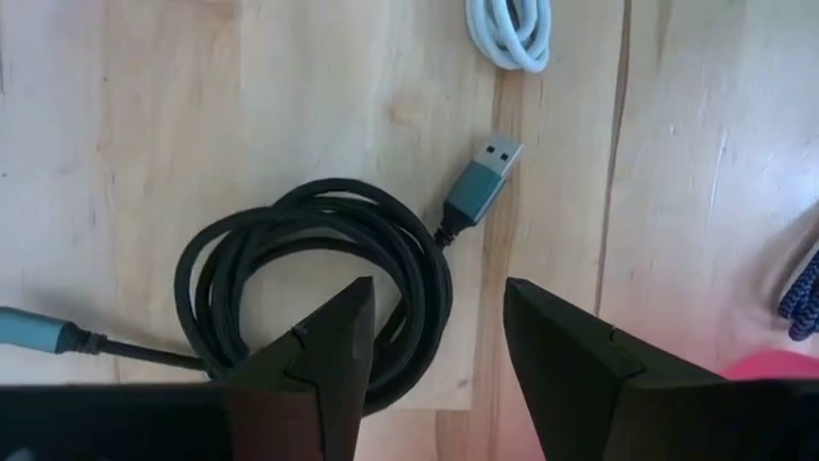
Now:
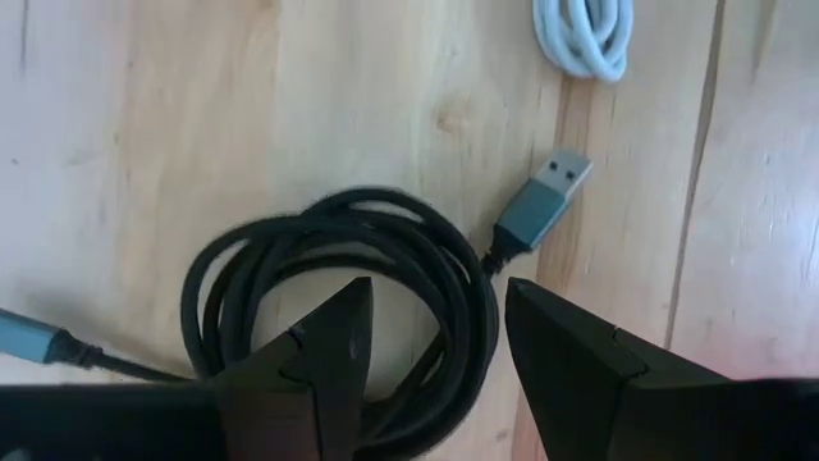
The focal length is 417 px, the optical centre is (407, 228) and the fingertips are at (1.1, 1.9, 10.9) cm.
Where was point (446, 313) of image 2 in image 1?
[405, 282]
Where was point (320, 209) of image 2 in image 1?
[289, 200]
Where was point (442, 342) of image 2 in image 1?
[404, 308]
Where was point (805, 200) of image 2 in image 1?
[706, 164]
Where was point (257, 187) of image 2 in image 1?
[233, 183]
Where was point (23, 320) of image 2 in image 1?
[32, 316]
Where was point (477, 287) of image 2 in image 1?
[430, 257]
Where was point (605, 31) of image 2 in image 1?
[528, 28]
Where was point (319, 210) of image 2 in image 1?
[288, 201]
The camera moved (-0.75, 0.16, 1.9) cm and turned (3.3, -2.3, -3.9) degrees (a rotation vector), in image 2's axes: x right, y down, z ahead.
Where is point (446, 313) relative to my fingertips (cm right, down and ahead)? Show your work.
Match in image 1: (405, 282)
Lens distortion: small
Corrected for the turn = (405, 282) rotated by (-3.3, 2.3, 3.9) degrees = (417, 307)
Parallax in x = 417 − 446 = -29 px
Pixels from centre = 417 − 407 = 10 px
Depth = (focal length × move right − pixels from centre × move ahead) / parallax = (417 × (-0.75) − 10 × 1.9) / (-29) = (-312.75 − 19) / (-29) = -331.75 / (-29) = 11.4 cm
Right of the camera = (x − centre x) × depth / focal length = (446 − 407) × 11.4 / 417 = 1.1 cm
Down from the camera = (y − centre y) × depth / focal length = (313 − 228) × 11.4 / 417 = 2.3 cm
From the fingertips = (right, down, depth) − fingertips = (1.1, 2.3, 11.4) − (1.1, 1.9, 10.9) = (0.0, 0.4, 0.5) cm
Is that point where the fingertips would close? yes
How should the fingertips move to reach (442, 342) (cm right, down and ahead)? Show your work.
Match in image 1: (404, 308)
Lens distortion: small
Corrected for the turn = (404, 308) rotated by (-3.3, 2.3, 3.9) degrees = (414, 333)
Parallax in x = 414 − 442 = -28 px
Pixels from centre = 414 − 407 = 7 px
Depth = (focal length × move right − pixels from centre × move ahead) / parallax = (417 × (-0.75) − 7 × 1.9) / (-28) = (-312.75 − 13.3) / (-28) = -326.05 / (-28) = 11.6 cm
Right of the camera = (x − centre x) × depth / focal length = (442 − 407) × 11.6 / 417 = 1.0 cm
Down from the camera = (y − centre y) × depth / focal length = (342 − 228) × 11.6 / 417 = 3.2 cm
From the fingertips = (right, down, depth) − fingertips = (1.0, 3.2, 11.6) − (1.1, 1.9, 10.9) = (-0.1, 1.3, 0.7) cm
Is that point where the fingertips would close? maybe
